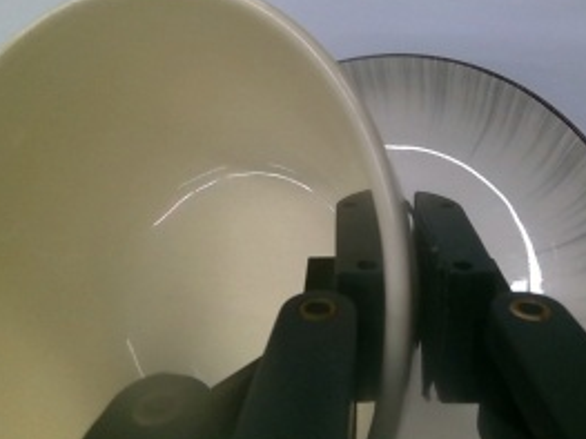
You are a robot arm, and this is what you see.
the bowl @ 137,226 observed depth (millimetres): 155
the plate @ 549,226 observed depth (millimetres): 157
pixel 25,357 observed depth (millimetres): 149
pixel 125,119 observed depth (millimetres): 131
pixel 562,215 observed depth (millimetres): 154
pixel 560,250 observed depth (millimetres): 153
